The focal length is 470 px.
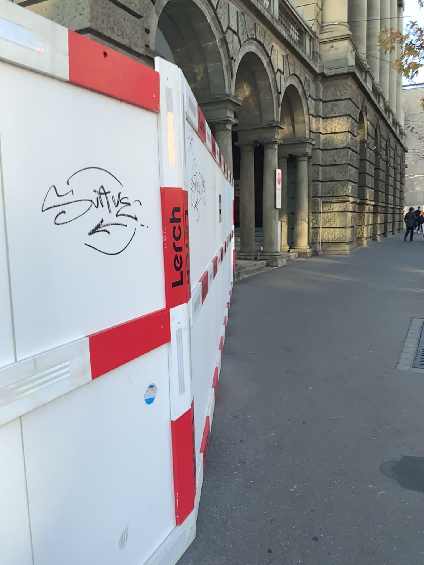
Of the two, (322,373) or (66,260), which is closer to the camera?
(66,260)

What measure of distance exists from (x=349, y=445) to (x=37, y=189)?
2.58 m

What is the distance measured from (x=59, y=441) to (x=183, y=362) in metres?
0.74

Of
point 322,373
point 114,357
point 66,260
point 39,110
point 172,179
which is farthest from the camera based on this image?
point 322,373

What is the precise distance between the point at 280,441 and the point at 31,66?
2655 mm

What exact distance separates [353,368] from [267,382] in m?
0.90

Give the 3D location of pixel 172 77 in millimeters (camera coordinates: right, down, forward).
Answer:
(-158, -811, 1919)

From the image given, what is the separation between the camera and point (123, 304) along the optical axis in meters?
1.70

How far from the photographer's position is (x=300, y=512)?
7.84ft

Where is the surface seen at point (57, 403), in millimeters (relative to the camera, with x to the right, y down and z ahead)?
(-468, 389, 1436)

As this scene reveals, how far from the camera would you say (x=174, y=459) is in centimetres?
207

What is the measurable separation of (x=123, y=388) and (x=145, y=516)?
577 millimetres

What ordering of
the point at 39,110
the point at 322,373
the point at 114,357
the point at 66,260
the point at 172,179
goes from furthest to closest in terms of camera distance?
1. the point at 322,373
2. the point at 172,179
3. the point at 114,357
4. the point at 66,260
5. the point at 39,110

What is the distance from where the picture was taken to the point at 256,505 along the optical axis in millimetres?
2449

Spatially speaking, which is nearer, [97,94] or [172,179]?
[97,94]

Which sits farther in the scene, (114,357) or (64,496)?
(114,357)

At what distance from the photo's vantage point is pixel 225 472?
2754mm

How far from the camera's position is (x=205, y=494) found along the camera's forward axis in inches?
100

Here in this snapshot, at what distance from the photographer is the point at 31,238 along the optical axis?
4.32 feet

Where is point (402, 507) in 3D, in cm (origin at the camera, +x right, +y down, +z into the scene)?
(98, 119, 243)

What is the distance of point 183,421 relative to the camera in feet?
6.95

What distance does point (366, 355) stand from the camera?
481cm

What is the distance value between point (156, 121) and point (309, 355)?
3.55m
